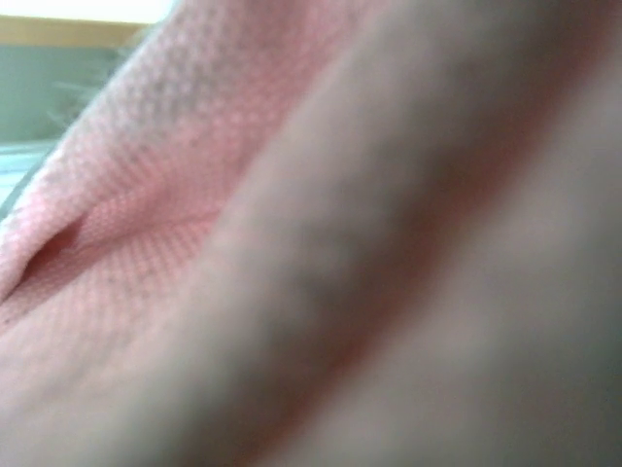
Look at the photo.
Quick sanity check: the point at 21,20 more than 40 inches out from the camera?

Nope

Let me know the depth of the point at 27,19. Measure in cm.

57.2

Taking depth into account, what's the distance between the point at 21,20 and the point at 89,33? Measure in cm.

8.8

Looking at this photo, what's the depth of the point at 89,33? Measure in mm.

620

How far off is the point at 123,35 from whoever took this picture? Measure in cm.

64.0

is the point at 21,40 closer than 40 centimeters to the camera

Nope

